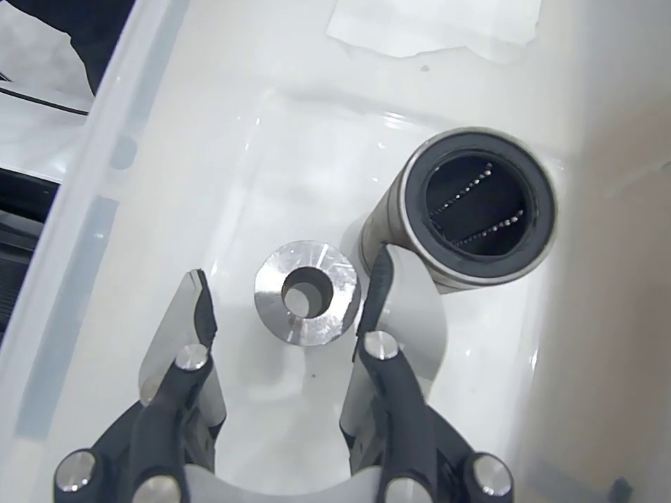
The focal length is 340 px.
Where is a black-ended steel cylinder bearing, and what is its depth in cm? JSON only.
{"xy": [473, 203], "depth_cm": 12.0}
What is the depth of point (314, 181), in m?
0.176
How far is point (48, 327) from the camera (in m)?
0.073
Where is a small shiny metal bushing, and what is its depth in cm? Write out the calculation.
Location: (307, 288)
Opposite edges: (307, 240), (307, 346)
Size in the image = 346 - 240 = 106 px
Physical size ≈ 3.7 cm
Depth = focal length * physical size / size in the image = 340 * 3.7 / 106 = 11.9 cm
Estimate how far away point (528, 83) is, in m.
0.139
